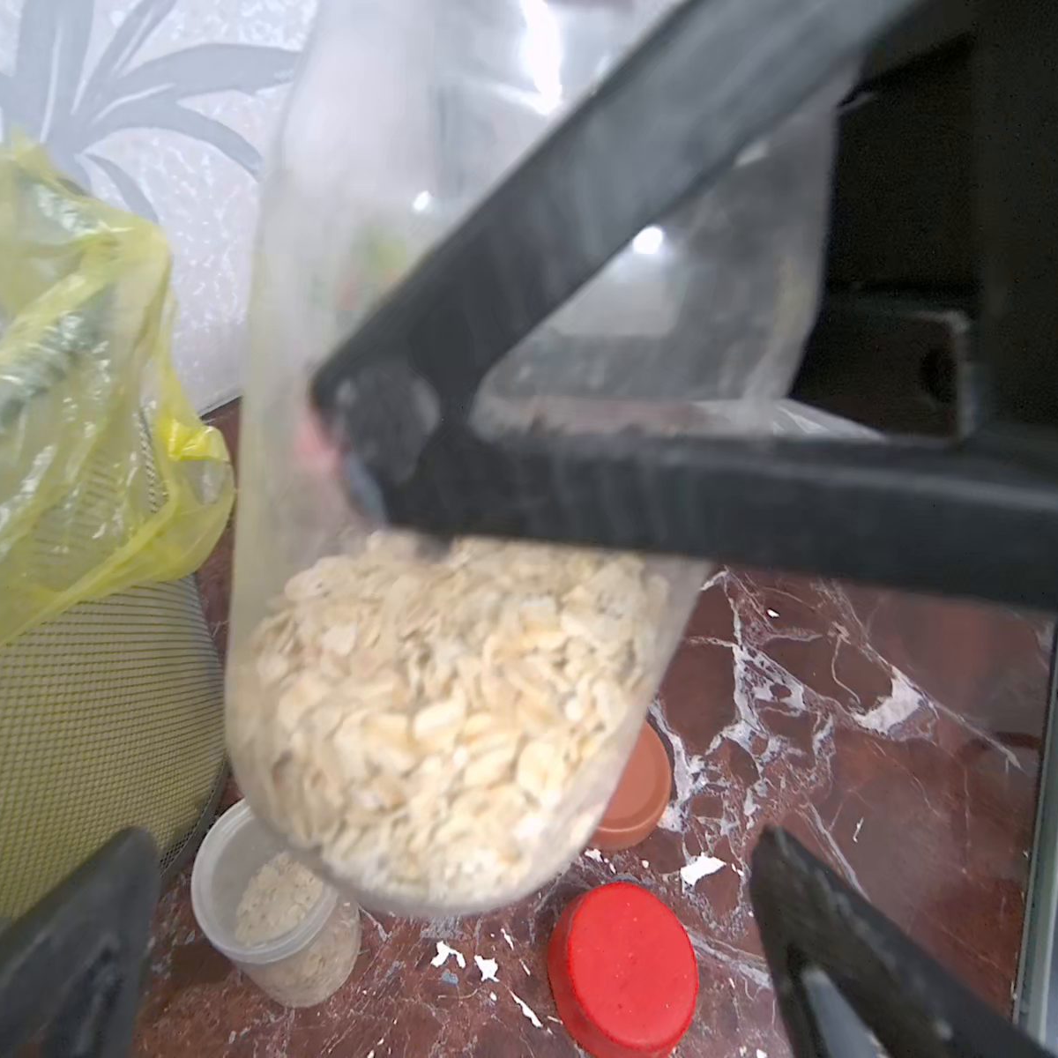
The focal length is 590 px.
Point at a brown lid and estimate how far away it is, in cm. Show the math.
Pixel: (636, 806)
Opposite edges: (617, 849), (663, 745)
Size in the image = √((663 - 617)² + (849 - 745)²) = 114 px
True size ≈ 6.5 cm
Distance from the camera = focal length × true size / size in the image = 590 × 6.5 / 114 = 33.6 cm
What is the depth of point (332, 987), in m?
0.288
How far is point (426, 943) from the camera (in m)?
0.314
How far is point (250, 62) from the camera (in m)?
0.520
